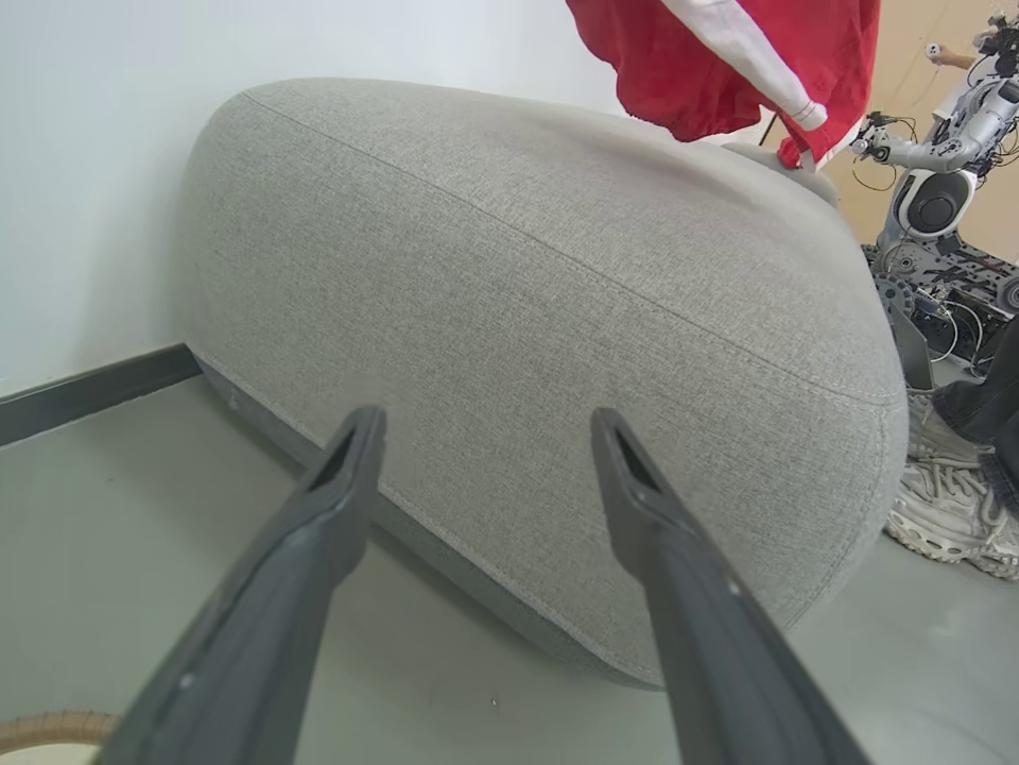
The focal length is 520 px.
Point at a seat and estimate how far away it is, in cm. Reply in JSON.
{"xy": [545, 276], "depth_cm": 28.6}
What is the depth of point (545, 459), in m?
0.304
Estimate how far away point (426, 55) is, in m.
0.575
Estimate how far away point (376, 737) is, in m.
0.355
